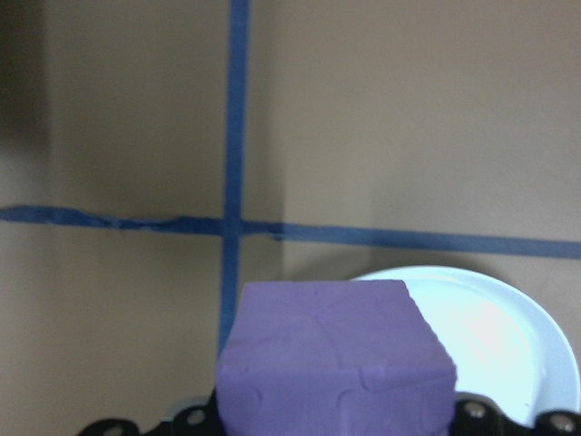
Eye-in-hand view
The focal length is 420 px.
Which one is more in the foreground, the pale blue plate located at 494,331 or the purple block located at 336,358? the purple block
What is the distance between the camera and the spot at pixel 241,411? about 11.1 centimetres
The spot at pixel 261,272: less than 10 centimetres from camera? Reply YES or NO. NO
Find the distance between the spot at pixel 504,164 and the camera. about 22.7 centimetres
